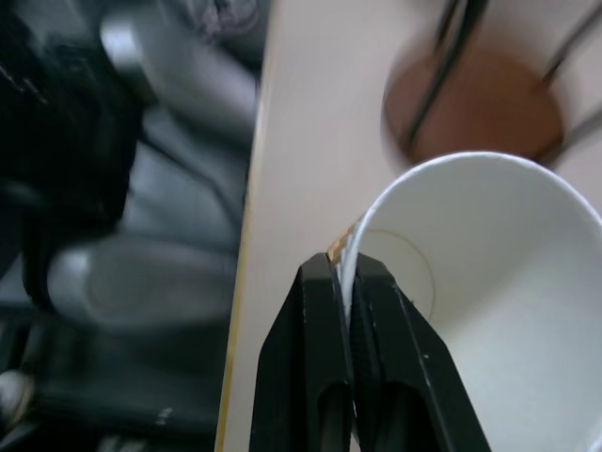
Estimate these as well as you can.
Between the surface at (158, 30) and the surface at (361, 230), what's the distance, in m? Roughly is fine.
0.37m
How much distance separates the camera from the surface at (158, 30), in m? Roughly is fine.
0.36m
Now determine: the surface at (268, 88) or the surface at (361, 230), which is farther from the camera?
The surface at (268, 88)
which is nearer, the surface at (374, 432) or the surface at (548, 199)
The surface at (374, 432)
